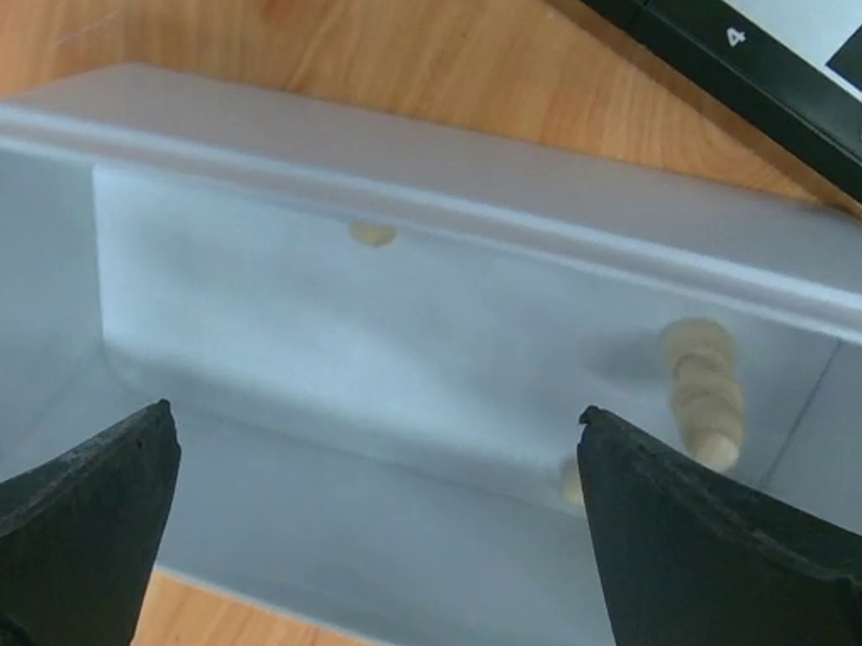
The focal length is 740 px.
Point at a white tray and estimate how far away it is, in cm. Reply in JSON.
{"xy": [246, 295], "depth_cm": 20.2}
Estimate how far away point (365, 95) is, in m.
0.169
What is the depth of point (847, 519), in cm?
14.1
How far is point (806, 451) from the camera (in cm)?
16.7
